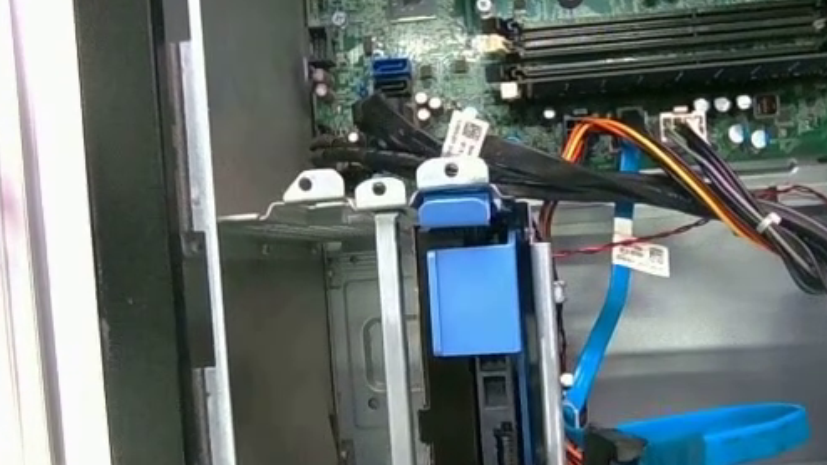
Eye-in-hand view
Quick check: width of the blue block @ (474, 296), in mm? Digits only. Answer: 21
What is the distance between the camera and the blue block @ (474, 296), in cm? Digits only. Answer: 16.0
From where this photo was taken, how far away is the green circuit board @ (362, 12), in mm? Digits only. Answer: 302
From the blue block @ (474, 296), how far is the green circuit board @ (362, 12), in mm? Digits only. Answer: 196
